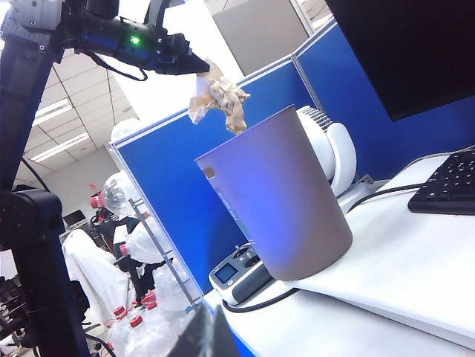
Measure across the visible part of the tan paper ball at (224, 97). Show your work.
Physical span ≈ 8.3 cm
Edge pixels: (196, 90), (243, 102)
Span in pixels = √((243 − 196)² + (102 − 90)²) = 49 px
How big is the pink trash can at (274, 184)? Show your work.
Physical span ≈ 25.2 cm
Edge pixels: (244, 132), (323, 268)
Span in pixels = √((323 − 244)² + (268 − 132)²) = 157 px
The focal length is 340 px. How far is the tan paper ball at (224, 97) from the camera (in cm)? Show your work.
Depth = focal length × physical span ÷ span in pixels = 340 × 8.3 ÷ 49 = 57.6 cm
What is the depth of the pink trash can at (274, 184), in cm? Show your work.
Depth = focal length × physical span ÷ span in pixels = 340 × 25.2 ÷ 157 = 54.6 cm
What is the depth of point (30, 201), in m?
0.426
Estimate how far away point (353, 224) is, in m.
0.645
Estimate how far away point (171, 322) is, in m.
1.808
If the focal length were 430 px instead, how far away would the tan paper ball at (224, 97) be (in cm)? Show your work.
Depth = focal length × physical span ÷ span in pixels = 430 × 8.3 ÷ 49 = 72.8 cm
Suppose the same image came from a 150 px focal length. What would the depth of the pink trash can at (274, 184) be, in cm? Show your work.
Depth = focal length × physical span ÷ span in pixels = 150 × 25.2 ÷ 157 = 24.1 cm
